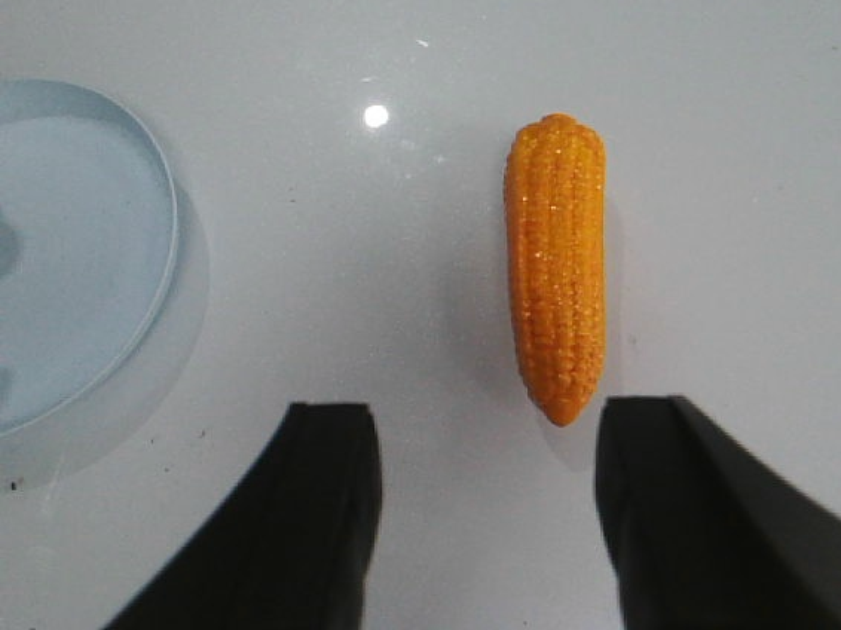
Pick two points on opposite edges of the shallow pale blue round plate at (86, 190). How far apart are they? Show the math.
Physical size ≈ 16.1 cm
Edge pixels: (89, 89), (89, 390)
Size in pixels = 390 − 89 = 301 px
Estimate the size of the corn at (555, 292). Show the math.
Physical size ≈ 13.6 cm
Edge pixels: (554, 115), (556, 424)
Size in pixels = √((556 − 554)² + (424 − 115)²) = 309 px
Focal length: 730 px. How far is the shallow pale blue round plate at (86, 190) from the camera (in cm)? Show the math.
Distance = focal length × physical size / size in pixels = 730 × 16.1 / 301 = 39.0 cm
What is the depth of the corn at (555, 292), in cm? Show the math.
Distance = focal length × physical size / size in pixels = 730 × 13.6 / 309 = 32.1 cm
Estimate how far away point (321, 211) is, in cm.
36.8
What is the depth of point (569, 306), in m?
0.302
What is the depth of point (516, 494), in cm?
31.8
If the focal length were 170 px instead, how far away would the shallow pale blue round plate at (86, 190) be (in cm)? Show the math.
Distance = focal length × physical size / size in pixels = 170 × 16.1 / 301 = 9.1 cm
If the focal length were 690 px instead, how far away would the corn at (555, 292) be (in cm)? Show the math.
Distance = focal length × physical size / size in pixels = 690 × 13.6 / 309 = 30.4 cm
